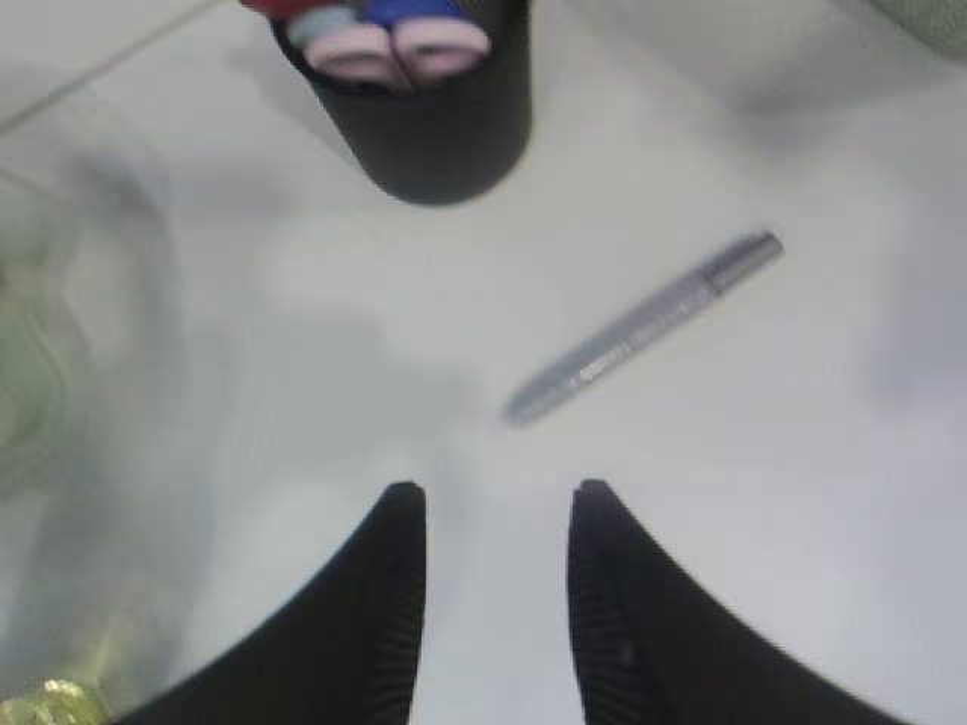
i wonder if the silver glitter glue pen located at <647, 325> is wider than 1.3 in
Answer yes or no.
No
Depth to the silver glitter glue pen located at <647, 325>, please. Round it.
Estimated at 12 in.
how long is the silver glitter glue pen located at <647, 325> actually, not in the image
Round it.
Maybe 5 in.
